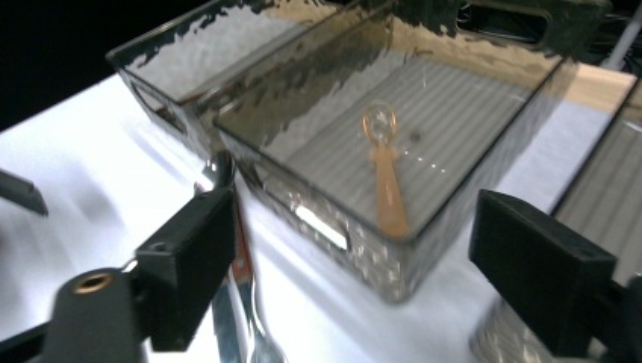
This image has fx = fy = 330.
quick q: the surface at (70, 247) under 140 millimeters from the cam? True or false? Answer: False.
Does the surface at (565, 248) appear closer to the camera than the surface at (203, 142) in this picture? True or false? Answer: True.
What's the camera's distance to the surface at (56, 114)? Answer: Around 406 millimeters.
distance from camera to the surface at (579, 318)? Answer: Around 66 millimeters.
